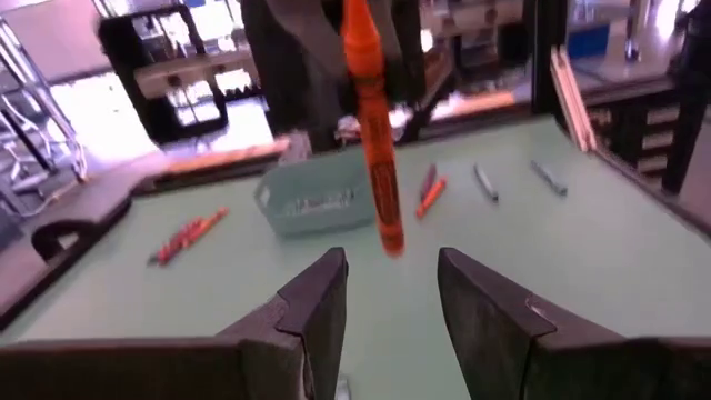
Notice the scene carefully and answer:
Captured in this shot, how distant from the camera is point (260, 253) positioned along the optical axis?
44.6 centimetres

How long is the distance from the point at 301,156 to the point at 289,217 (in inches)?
8.03

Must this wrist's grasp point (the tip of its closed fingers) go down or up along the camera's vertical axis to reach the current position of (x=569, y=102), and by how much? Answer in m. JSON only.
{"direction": "up", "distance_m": 0.158}

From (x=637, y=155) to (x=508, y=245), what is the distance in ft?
1.33

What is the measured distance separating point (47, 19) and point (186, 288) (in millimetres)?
3934

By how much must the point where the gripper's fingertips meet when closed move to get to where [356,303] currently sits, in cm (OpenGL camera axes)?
(-1.3, -7.5, -23.1)

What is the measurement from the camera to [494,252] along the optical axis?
0.35m

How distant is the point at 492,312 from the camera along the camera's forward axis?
70 millimetres

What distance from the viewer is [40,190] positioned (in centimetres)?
306.6

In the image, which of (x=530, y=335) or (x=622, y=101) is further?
(x=622, y=101)

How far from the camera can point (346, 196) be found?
1.615 ft

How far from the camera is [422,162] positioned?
547 mm

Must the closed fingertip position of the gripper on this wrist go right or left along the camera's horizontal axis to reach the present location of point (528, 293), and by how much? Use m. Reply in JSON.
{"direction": "right", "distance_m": 0.025}

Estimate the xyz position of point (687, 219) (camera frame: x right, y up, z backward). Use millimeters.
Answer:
(301, -14, -326)

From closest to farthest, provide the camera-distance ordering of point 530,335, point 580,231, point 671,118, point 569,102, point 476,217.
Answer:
point 530,335
point 580,231
point 476,217
point 569,102
point 671,118

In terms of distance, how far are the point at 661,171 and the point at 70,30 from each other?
4.16 meters

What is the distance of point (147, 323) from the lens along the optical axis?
38.0cm

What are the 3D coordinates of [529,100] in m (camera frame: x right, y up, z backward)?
(0.287, 0.174, -0.602)

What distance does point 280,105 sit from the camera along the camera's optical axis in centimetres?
17.7

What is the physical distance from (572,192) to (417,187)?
0.18m

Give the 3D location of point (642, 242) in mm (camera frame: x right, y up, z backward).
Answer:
(254, -35, -319)

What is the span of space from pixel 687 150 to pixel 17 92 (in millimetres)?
4393

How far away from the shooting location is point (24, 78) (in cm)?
311.3

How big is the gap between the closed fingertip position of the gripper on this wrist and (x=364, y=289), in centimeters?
25.4

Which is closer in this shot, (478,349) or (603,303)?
(478,349)

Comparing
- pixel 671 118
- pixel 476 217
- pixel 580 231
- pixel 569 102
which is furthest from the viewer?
pixel 671 118
